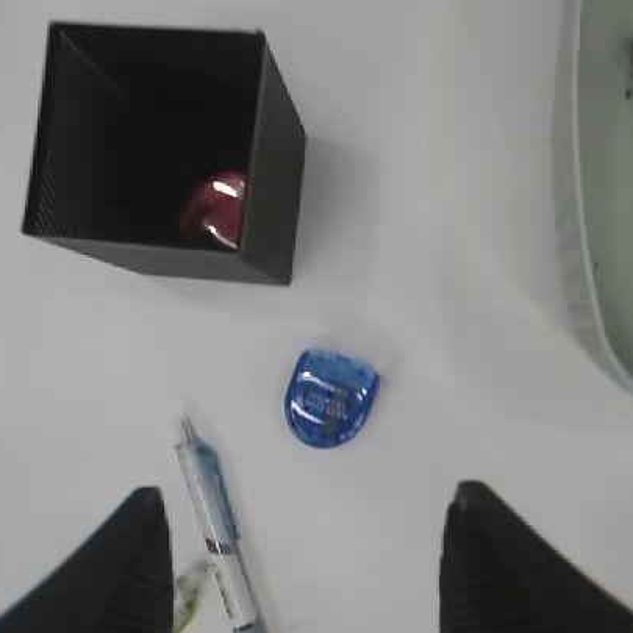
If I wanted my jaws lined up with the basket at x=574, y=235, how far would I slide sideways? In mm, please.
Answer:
right by 92
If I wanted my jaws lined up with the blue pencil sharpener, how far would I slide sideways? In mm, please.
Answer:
right by 16
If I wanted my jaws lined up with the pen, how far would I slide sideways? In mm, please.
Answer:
left by 30
